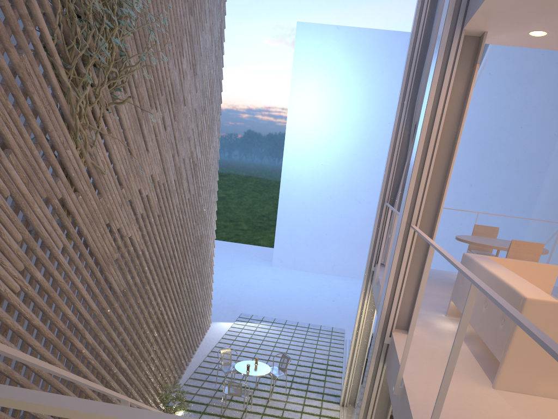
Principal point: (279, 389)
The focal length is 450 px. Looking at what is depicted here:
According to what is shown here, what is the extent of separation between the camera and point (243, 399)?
13.7 feet

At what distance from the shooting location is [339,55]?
8305mm

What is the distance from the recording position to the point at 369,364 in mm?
2242

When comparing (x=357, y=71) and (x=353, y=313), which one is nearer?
(x=353, y=313)

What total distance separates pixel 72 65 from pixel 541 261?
187 inches

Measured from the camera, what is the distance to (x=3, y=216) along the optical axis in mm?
1472

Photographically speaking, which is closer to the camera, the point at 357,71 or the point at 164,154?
the point at 164,154

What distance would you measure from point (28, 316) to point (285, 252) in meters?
8.79

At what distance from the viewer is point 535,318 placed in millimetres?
1537

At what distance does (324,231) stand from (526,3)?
8.61m

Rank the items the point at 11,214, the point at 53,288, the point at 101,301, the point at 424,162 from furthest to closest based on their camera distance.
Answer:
1. the point at 101,301
2. the point at 53,288
3. the point at 424,162
4. the point at 11,214

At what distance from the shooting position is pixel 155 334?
3.45 metres

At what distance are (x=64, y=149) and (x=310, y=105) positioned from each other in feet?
27.5

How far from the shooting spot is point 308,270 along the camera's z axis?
1006 centimetres

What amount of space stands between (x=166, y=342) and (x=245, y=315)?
9.94 feet

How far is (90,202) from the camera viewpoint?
2.11 m

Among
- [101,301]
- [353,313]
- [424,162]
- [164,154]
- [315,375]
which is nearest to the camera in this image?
[424,162]

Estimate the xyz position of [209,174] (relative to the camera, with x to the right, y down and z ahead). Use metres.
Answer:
(-0.74, -2.30, 4.79)

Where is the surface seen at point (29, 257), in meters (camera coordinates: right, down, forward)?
(-0.98, -0.52, 1.76)

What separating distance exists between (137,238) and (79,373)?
0.98 meters

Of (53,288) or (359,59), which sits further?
(359,59)

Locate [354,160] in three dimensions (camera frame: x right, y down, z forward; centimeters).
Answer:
(151, -460, 899)

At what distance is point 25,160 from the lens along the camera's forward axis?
1549 millimetres
